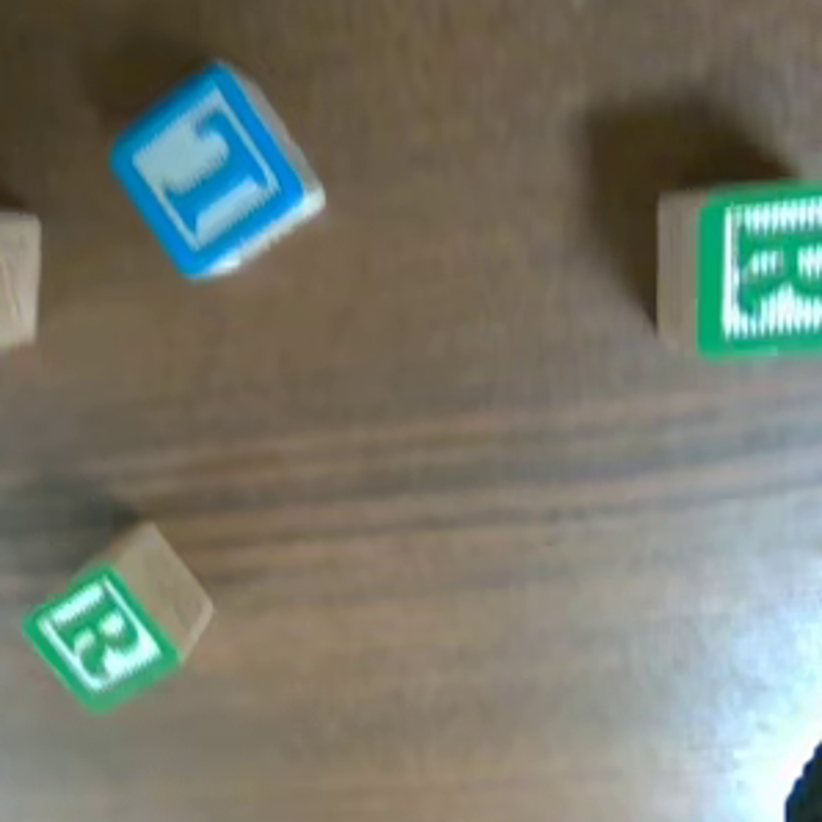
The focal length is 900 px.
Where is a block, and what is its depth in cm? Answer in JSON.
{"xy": [222, 183], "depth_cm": 17.7}
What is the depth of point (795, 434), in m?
0.20
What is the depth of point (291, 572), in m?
0.23
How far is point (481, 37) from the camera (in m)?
0.19
